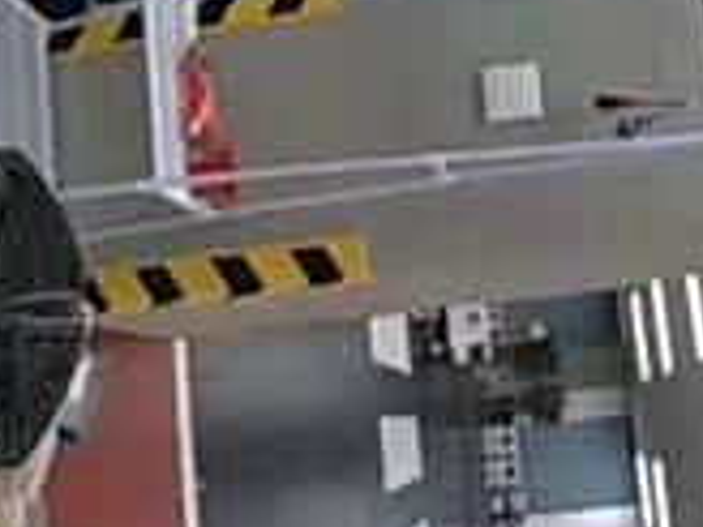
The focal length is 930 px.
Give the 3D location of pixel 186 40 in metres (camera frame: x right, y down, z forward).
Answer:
(-0.362, -0.492, 2.100)

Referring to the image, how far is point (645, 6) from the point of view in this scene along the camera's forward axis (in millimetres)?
2054

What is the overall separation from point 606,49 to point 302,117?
702 millimetres

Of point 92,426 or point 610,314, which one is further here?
point 610,314

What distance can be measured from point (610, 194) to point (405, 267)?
476mm

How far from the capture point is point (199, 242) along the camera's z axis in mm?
2166

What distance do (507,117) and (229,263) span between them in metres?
0.711

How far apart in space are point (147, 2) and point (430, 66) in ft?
2.087

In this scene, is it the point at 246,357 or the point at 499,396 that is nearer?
the point at 246,357

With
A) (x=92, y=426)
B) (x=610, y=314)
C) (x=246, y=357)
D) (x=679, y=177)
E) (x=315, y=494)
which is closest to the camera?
(x=679, y=177)

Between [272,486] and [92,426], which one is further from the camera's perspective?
[272,486]

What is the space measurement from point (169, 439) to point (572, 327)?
9.316 metres

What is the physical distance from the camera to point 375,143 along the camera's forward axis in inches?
83.86

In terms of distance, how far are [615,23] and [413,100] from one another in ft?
1.566

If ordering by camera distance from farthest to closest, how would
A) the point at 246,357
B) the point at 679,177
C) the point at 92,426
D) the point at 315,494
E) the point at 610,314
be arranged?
the point at 610,314 → the point at 315,494 → the point at 246,357 → the point at 92,426 → the point at 679,177

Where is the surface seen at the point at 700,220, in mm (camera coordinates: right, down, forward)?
(741, -90, 1936)

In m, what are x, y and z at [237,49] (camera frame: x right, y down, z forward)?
(-0.265, -0.505, 2.241)

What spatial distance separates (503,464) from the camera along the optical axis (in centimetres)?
1159.3

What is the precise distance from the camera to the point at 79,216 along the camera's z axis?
2.199 metres

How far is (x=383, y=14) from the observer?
218.4cm

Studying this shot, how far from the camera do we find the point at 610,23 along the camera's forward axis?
206.3cm

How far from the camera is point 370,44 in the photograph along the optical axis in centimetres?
217.5

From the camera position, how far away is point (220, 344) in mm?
3641
